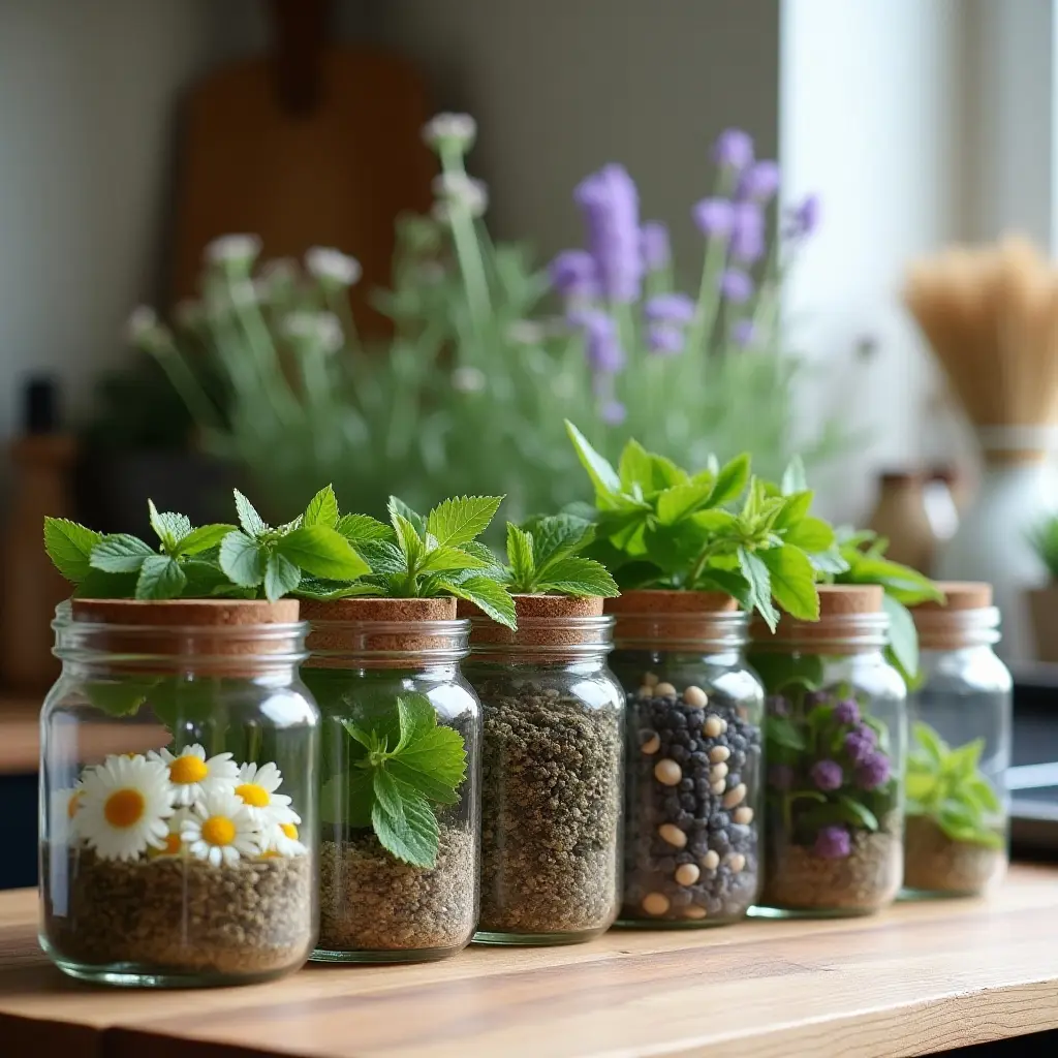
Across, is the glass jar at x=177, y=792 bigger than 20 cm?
no
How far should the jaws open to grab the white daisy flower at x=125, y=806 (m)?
0.031
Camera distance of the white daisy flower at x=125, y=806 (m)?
0.804
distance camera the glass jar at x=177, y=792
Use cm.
80.6
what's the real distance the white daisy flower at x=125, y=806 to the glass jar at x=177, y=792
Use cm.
1.5
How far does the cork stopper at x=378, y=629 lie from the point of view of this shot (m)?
0.852
